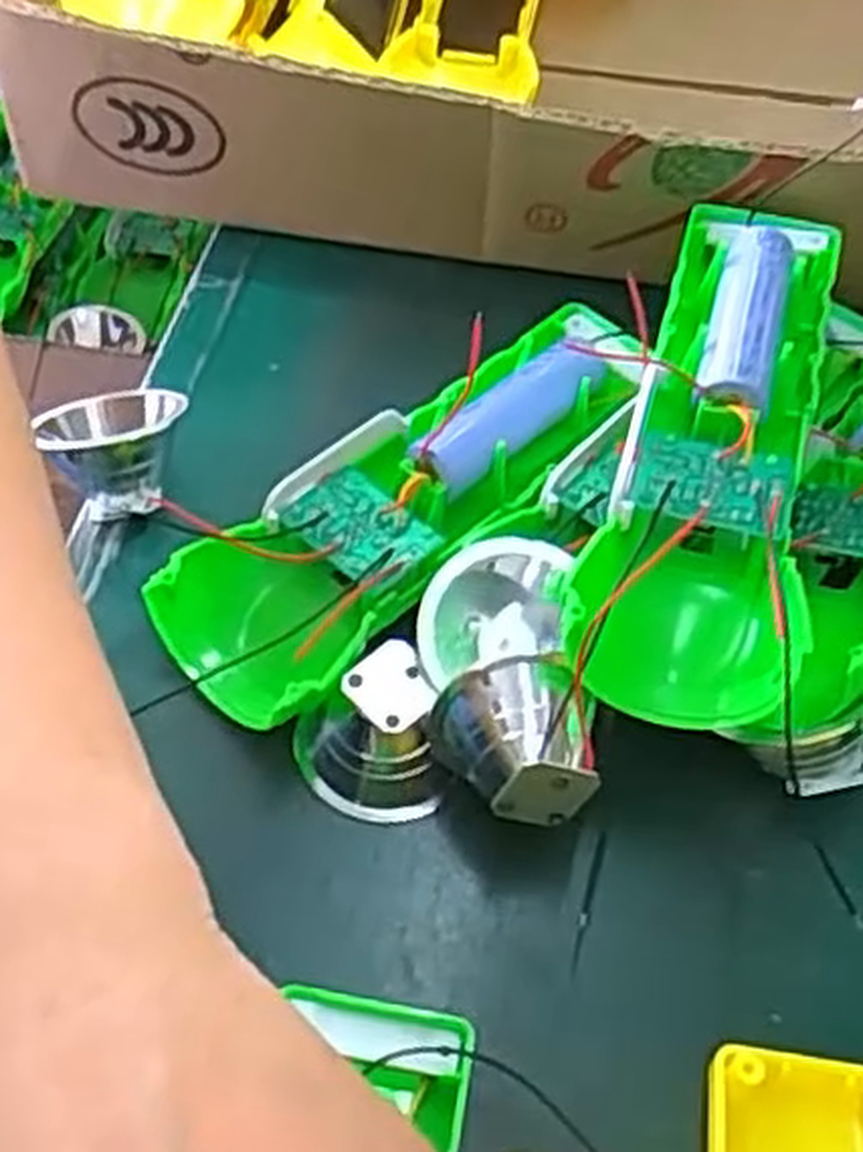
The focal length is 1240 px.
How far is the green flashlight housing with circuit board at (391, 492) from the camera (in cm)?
33.1
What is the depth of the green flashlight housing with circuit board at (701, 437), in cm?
30.5
